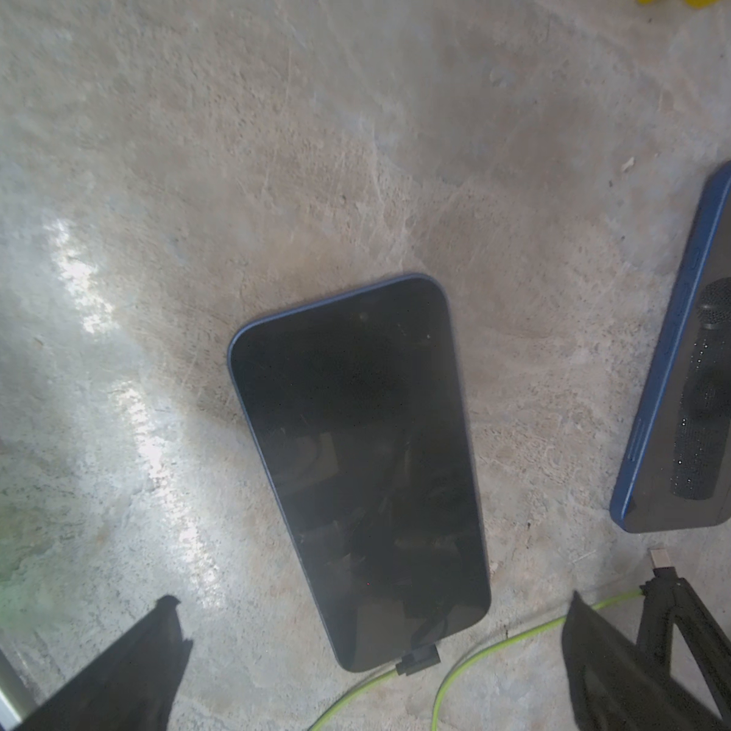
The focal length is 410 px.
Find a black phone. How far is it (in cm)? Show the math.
Pixel: (345, 374)
Opposite edges: (279, 506), (468, 440)
Apparent size = sqrt((468 - 279)^2 + (506 - 440)^2) = 200 px
Real size ≈ 6.9 cm
Depth = focal length * real size / apparent size = 410 * 6.9 / 200 = 14.1 cm
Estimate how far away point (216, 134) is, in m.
0.11
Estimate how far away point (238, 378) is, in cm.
12.5
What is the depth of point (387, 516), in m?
0.15
